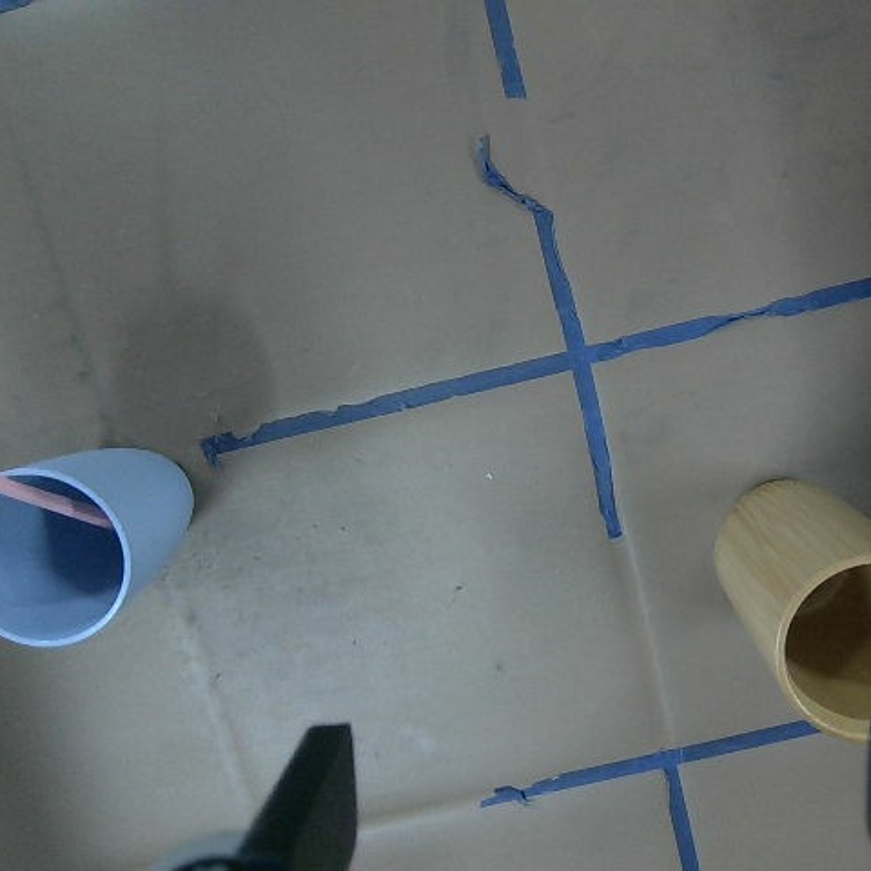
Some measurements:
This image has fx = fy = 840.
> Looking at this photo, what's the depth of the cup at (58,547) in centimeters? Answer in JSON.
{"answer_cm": 40.7}
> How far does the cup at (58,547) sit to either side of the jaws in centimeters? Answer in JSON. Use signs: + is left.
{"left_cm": 24.9}
